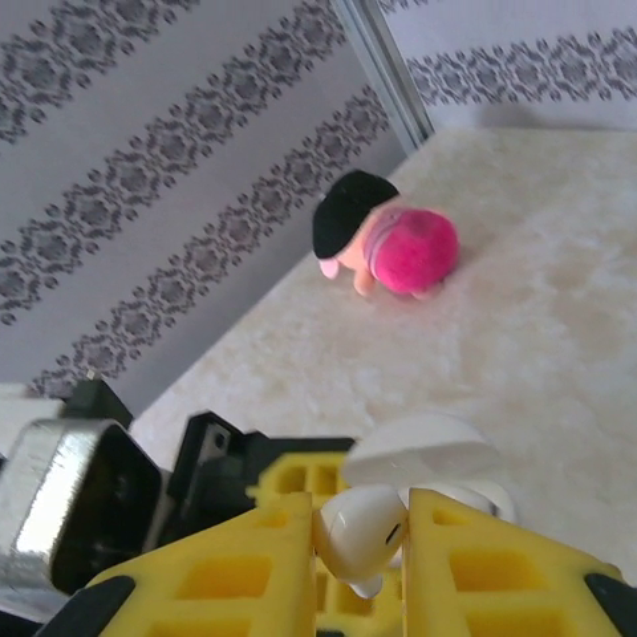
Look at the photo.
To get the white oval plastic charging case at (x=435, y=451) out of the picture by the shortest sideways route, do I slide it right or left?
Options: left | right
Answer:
right
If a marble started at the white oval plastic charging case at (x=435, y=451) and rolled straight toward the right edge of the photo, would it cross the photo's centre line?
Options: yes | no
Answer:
no
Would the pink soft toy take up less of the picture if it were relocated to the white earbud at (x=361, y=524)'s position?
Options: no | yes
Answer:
no
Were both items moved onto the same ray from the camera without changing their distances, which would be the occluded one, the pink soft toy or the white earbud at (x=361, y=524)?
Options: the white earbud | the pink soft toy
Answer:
the pink soft toy
